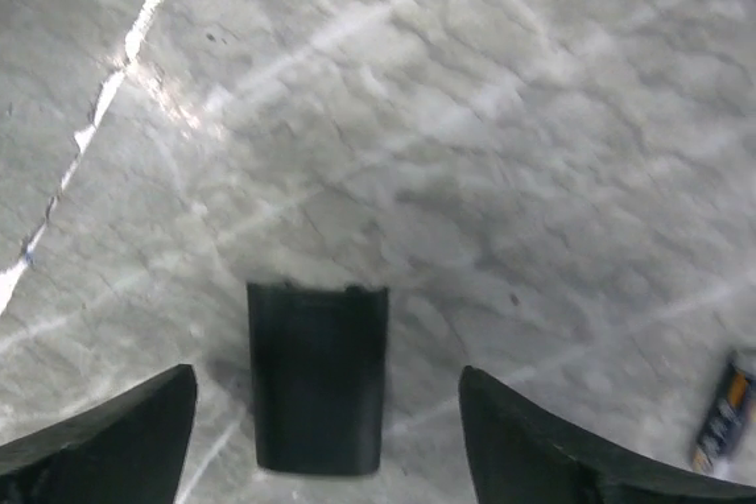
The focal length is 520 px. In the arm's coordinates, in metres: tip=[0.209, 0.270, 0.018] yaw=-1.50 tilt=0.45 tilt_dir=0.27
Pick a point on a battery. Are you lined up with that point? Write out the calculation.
Battery: pixel (731, 414)
Where the gripper would land: (326, 373)
Offset right in the image ≈ 0.116 m
Offset up in the image ≈ -0.007 m
Image right, in the arm's axes = (cos(yaw), sin(yaw)) = (cos(-1.50), sin(-1.50)) = (0.071, -0.997)
Image up, in the arm's axes = (-sin(yaw), cos(yaw)) = (0.997, 0.071)
Move = offset right × image right + offset up × image up = 0.116 × (0.071, -0.997) + (-0.007) × (0.997, 0.071) = (0.001, -0.116) m
New position = tip + move = (0.209, 0.270) + (0.001, -0.116) = (0.210, 0.154) m
Length of the move = √(0.001² + (-0.116)²) = 0.116 m
Lined up (within 0.02 m)? 0.116 ≥ 0.02, so no
